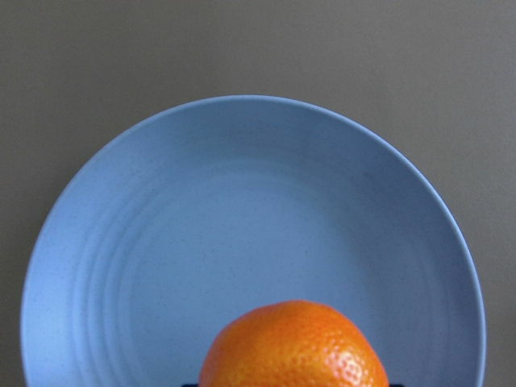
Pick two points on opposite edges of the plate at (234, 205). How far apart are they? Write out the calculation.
Physical span ≈ 21.4 cm
Edge pixels: (37, 241), (463, 241)
Span in pixels = 463 - 37 = 426 px
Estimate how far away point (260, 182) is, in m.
0.212
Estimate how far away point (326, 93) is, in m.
0.217
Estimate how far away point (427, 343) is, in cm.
19.1
